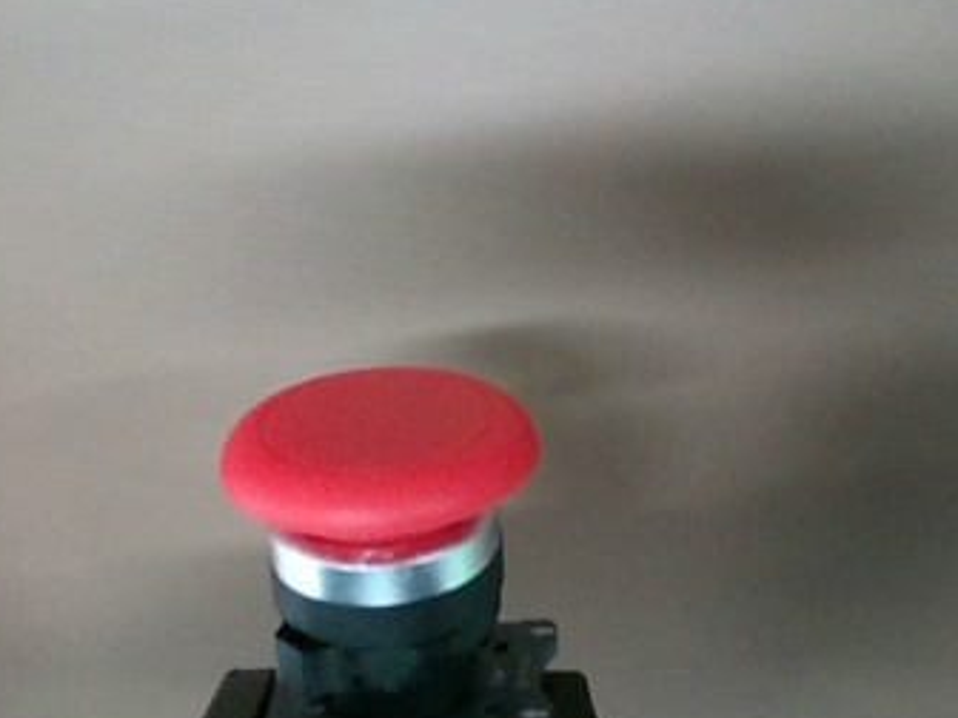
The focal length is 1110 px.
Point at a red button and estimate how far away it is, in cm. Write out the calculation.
Position in the image: (369, 460)
Opposite edges: (223, 460), (534, 460)
Apparent span = 534 − 223 = 311 px
Actual span ≈ 3.7 cm
Distance = focal length × actual span ÷ apparent span = 1110 × 3.7 ÷ 311 = 13.2 cm
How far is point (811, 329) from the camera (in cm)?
19.7
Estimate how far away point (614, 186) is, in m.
0.195
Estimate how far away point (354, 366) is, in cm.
20.9
